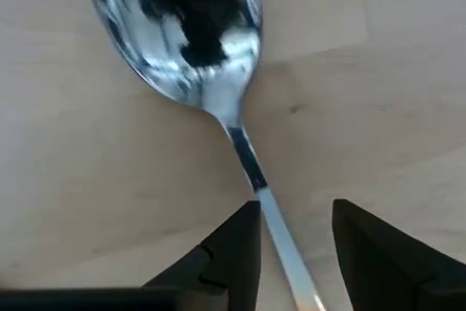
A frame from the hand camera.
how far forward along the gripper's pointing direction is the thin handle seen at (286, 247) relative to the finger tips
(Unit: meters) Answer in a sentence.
The fingertips would draw level with the thin handle seen at (286, 247) after a forward move of 0.008 m.
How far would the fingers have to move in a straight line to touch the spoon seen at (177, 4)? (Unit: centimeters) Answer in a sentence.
The distance separating the spoon seen at (177, 4) from the fingertips is 6.9 cm.
